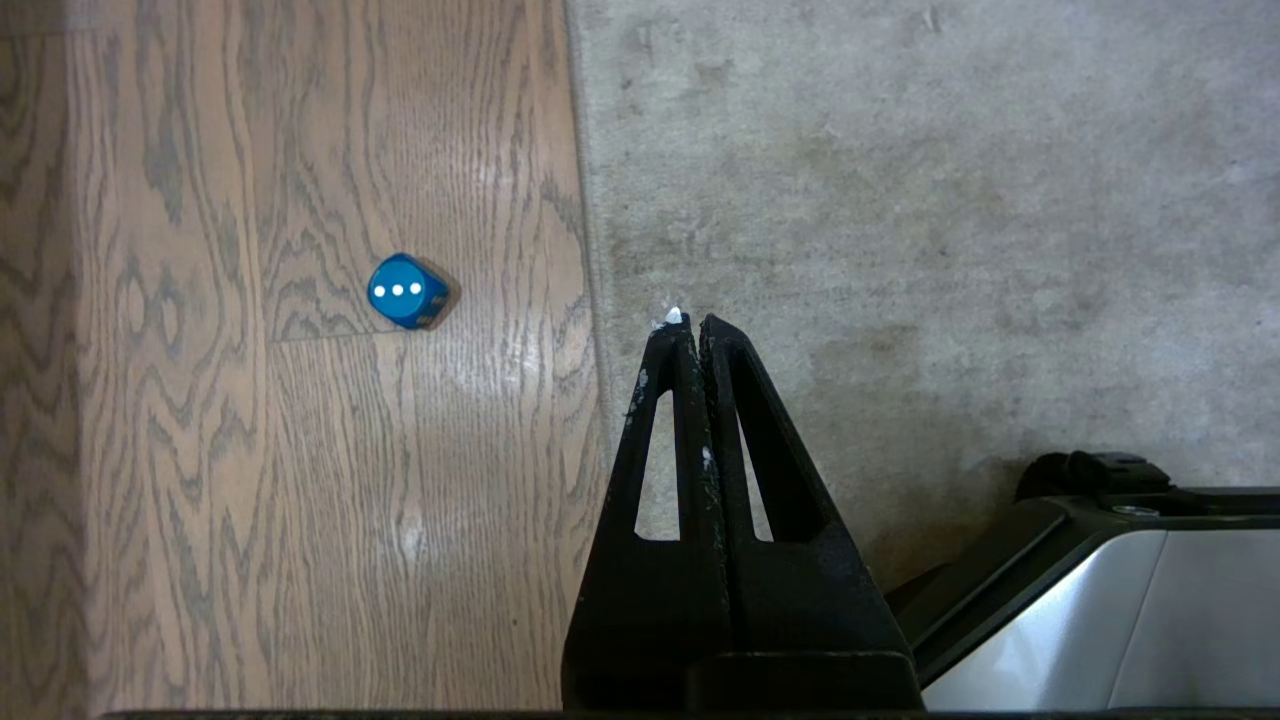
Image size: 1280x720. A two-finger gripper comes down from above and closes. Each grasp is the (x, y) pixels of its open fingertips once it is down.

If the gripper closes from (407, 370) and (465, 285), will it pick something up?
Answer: No

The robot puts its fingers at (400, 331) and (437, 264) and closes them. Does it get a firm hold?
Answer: Yes

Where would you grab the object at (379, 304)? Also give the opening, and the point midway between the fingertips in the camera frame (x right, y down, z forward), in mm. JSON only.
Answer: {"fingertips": [[389, 329], [435, 256]], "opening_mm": 72, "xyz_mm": [-192, -59, 550]}

